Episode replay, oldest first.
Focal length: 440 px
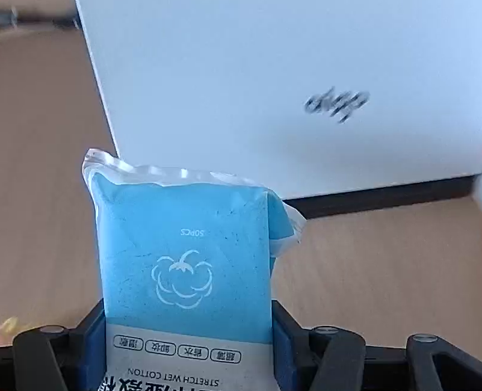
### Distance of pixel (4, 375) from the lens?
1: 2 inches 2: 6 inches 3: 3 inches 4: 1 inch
3

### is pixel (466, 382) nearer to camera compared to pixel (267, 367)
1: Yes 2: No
1

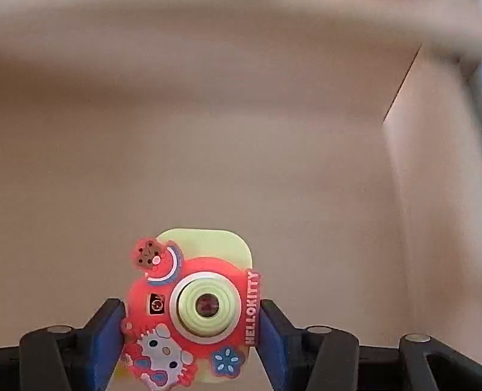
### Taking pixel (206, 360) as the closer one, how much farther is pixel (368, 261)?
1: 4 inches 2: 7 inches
2

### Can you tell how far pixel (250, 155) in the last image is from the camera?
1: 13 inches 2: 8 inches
1

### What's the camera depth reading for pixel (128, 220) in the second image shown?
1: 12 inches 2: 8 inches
1

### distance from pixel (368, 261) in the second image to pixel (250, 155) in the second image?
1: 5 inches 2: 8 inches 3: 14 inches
1

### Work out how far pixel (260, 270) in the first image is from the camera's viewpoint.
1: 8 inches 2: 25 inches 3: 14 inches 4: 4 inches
4

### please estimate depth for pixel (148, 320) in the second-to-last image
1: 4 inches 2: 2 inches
1

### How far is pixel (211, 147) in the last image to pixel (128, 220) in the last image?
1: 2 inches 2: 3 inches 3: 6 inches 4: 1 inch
2

